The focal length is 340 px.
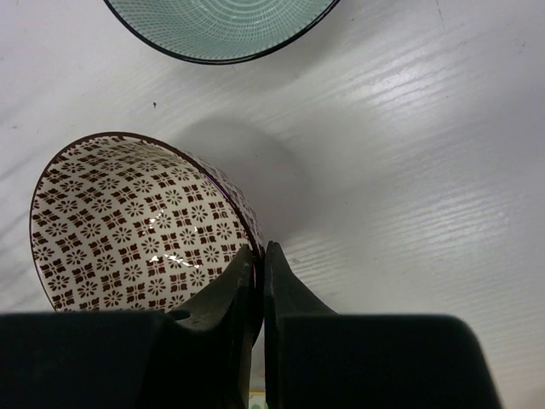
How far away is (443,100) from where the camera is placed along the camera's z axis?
0.159m

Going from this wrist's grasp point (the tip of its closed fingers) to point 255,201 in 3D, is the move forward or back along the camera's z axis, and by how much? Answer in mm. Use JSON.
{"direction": "forward", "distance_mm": 41}

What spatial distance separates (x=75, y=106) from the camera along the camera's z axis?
0.200m

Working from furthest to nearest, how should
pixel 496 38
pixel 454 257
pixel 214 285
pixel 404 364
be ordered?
pixel 454 257 > pixel 496 38 > pixel 214 285 > pixel 404 364

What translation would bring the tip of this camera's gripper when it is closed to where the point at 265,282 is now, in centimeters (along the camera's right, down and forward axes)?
(0.3, 0.3, -4.9)

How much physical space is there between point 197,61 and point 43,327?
0.361 feet

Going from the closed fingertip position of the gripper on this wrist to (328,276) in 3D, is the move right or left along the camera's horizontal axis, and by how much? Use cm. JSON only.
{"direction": "right", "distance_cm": 3.6}

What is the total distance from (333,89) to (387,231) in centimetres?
7.8

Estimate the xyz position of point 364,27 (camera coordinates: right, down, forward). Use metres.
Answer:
(0.043, -0.085, 0.159)

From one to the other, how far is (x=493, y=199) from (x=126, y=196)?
0.605ft

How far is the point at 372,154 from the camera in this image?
0.171 m

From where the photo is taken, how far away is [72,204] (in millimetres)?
160

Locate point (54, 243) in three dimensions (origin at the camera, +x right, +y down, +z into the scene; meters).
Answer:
(-0.105, 0.017, 0.159)

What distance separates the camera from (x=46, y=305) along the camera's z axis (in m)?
0.241

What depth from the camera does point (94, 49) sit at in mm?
189

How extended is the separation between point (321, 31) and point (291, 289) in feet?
0.428

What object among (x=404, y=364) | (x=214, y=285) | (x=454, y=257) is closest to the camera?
(x=404, y=364)

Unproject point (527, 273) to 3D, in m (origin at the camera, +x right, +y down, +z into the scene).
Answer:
(0.129, 0.034, 0.169)

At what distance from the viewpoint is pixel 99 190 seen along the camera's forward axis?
0.164m

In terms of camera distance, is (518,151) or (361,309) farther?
(361,309)

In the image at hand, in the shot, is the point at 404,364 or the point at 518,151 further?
the point at 518,151

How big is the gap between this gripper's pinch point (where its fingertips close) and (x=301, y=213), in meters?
0.045

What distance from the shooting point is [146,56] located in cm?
18.4

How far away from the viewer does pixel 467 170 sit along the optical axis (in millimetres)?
164

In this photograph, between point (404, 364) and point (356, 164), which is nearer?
point (404, 364)

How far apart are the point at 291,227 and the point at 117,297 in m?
0.099

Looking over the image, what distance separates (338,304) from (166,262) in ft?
0.329
